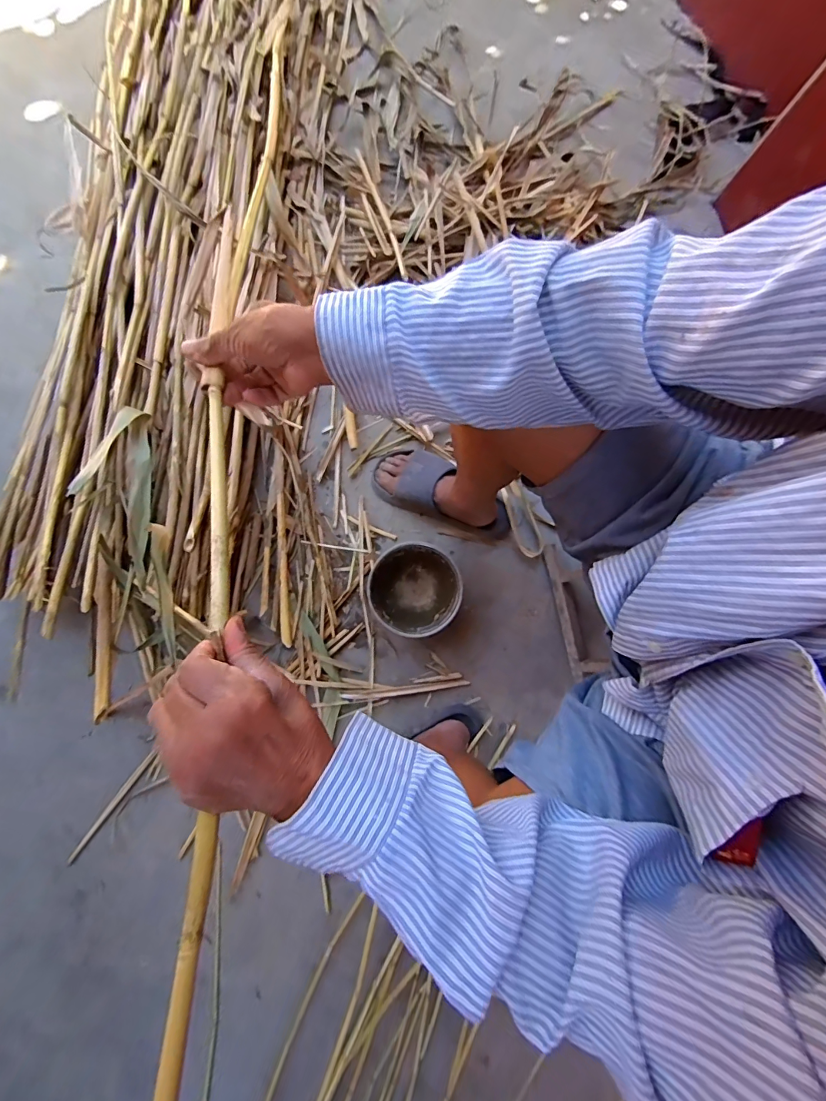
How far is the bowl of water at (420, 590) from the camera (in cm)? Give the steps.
Edges: (414, 543), (414, 639)
Real size ≈ 16.9 cm
Size in the image = 639 − 543 = 96 px
Focal length ≈ 430 px
Distance = focal length × real size / size in the image = 430 × 16.9 / 96 = 75.7 cm
